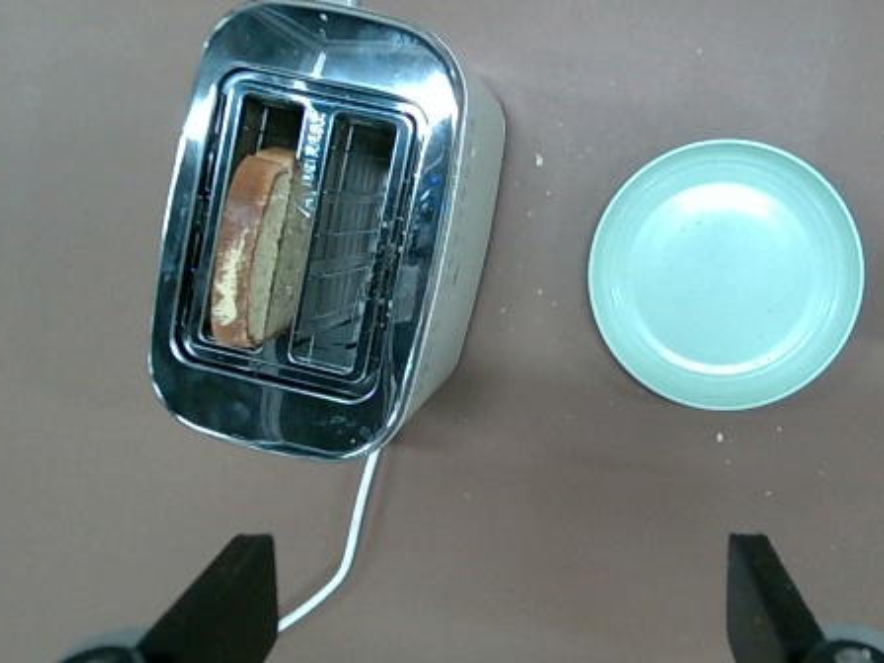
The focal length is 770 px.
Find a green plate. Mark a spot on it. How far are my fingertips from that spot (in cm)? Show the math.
Where the fingertips would meet: at (505, 550), depth ≈ 16.4 cm
Green plate: at (729, 247), depth ≈ 57.3 cm
Ahead = object depth - fingertip depth = 57.3 - 16.4 = 40.9 cm
Right of the fingertips ≈ 14.2 cm
Down from the fingertips ≈ -7.2 cm
Straight-line distance = √(ahead² + right² + down²) = √(40.9² + 14.2² + (-7.2)²) = 43.9 cm
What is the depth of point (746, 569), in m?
0.135
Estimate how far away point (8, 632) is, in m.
0.644
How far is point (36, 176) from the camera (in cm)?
61.2
